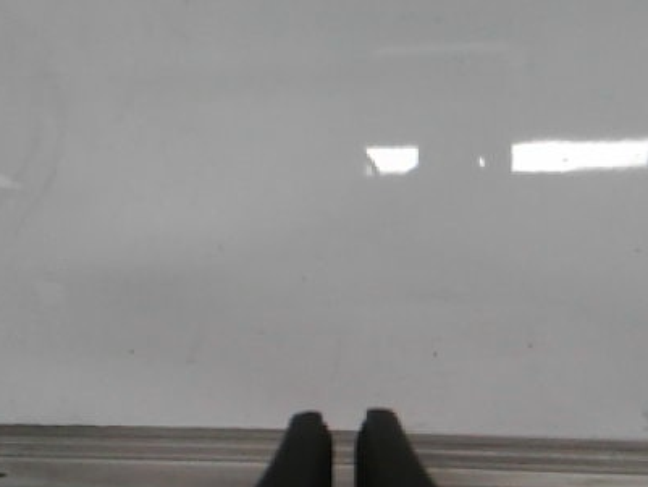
estimated depth of point column 157, row 329 = 20.0 cm
point column 325, row 455 compared to point column 139, row 151, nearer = point column 325, row 455
camera-to-point column 430, row 364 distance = 19.1 cm
point column 487, row 452 distance from lens = 19.1 cm
point column 52, row 237 camera depth = 20.0 cm
point column 257, row 345 camera depth = 19.7 cm
est. distance point column 325, row 455 to point column 487, row 452 = 10.5 cm
